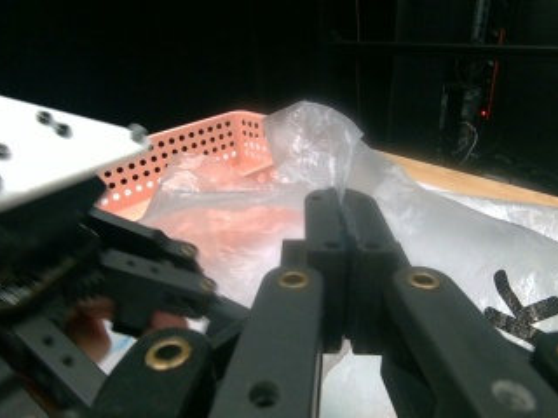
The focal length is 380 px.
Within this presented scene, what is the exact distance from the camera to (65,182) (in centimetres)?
11.2

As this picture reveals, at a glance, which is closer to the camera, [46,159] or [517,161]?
[46,159]

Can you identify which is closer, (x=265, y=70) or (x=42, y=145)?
(x=42, y=145)

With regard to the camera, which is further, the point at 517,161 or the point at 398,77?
the point at 517,161

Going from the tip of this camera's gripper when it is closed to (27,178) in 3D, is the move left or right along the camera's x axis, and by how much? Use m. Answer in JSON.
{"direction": "left", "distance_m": 0.084}

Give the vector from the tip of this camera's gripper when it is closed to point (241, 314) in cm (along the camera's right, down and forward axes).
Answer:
(-3.3, 3.9, 5.3)

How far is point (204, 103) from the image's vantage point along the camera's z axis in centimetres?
139.2

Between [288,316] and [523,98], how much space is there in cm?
194.4

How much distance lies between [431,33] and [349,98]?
420 millimetres

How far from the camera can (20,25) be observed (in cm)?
93.9

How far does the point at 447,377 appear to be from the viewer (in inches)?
1.99

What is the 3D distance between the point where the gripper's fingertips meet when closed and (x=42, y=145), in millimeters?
91

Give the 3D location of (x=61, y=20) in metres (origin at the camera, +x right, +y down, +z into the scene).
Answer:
(-0.549, -0.481, 0.998)

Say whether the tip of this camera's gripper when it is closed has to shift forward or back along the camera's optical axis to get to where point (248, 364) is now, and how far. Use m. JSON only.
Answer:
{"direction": "back", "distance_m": 0.058}

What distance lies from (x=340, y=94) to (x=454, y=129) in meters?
0.68

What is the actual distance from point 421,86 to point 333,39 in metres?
0.41

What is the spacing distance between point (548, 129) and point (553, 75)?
0.22 metres

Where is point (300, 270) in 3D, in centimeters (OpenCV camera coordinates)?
(0.5, 1.2, 7.6)

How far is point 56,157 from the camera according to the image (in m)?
0.12

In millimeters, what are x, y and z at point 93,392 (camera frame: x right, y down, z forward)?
(-56, 55, 118)

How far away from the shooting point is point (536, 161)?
1590 mm

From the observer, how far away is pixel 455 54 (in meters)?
1.02

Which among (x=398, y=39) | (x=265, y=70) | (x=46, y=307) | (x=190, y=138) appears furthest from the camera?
(x=265, y=70)

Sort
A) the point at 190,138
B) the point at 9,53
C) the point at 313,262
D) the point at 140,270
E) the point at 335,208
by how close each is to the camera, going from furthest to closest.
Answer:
the point at 9,53 > the point at 190,138 > the point at 140,270 > the point at 335,208 > the point at 313,262

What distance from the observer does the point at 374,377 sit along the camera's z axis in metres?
0.23

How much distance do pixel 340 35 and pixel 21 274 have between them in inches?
59.79

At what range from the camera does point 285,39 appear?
1514 millimetres
